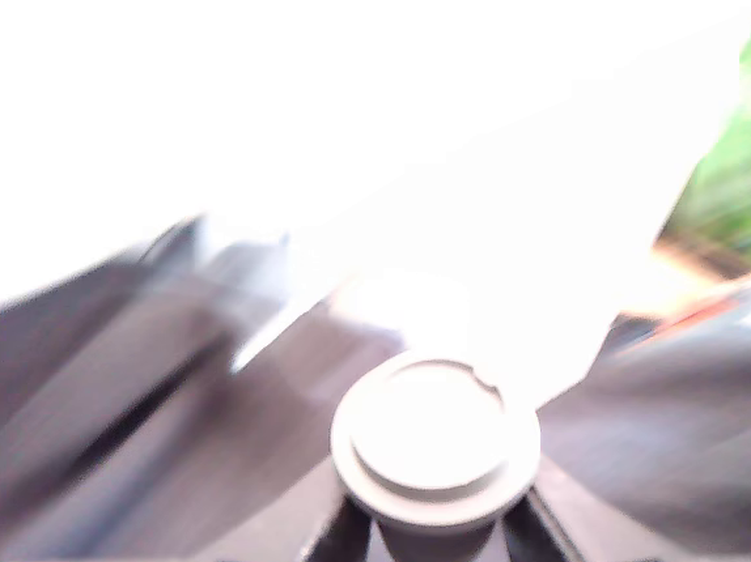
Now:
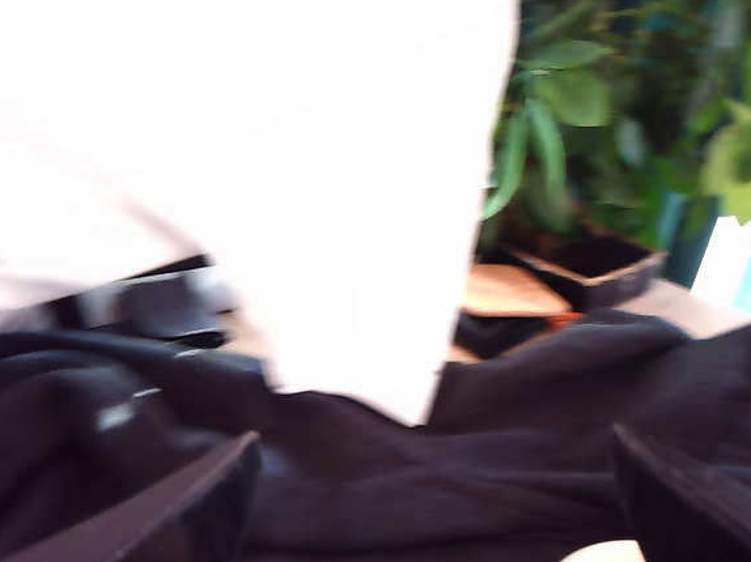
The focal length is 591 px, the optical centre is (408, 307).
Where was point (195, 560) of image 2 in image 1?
on the gripper
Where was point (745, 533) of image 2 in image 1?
on the gripper
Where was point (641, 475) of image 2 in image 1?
on the gripper
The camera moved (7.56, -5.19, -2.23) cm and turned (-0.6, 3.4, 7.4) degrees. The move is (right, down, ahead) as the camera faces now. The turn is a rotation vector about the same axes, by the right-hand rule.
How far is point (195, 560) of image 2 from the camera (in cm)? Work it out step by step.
In image 1: it moves with the camera, so can't triangulate
Depth by eye ≈ 10.3 cm
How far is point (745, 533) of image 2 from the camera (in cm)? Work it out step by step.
In image 1: it moves with the camera, so can't triangulate
Depth by eye ≈ 8.6 cm
